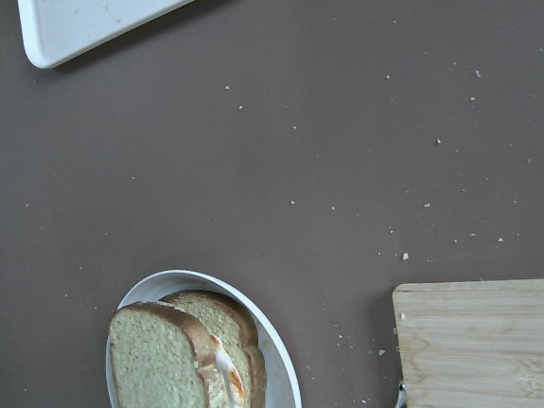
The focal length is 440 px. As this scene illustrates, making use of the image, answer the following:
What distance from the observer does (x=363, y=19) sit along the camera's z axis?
29.0cm

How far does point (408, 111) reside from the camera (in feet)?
0.917

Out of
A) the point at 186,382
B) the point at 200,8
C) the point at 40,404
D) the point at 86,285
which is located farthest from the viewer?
the point at 40,404

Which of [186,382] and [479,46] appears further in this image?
[186,382]

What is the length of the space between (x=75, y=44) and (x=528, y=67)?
0.392 metres

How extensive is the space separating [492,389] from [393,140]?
6.33 inches

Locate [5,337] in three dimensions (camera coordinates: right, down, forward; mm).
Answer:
(-328, 164, 544)

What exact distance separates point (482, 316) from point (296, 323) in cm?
13.5

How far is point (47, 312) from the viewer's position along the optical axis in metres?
0.494

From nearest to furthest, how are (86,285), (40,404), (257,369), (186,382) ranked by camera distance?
(186,382) < (257,369) < (86,285) < (40,404)

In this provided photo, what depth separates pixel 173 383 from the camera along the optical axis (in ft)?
1.044

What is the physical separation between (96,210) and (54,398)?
9.16 inches

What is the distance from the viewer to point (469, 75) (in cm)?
26.0

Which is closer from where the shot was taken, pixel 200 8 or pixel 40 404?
pixel 200 8

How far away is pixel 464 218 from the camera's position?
26.6cm

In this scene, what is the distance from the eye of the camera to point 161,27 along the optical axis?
15.01 inches

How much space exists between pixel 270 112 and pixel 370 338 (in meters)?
0.180

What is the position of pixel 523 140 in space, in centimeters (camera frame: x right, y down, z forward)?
(14.5, -3.6, 24.7)

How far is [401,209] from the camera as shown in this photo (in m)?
0.285

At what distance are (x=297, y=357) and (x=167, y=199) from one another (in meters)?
0.175

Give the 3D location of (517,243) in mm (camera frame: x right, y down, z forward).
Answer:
(144, 23, 252)

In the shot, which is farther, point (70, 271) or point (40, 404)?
point (40, 404)

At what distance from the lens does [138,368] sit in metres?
0.341
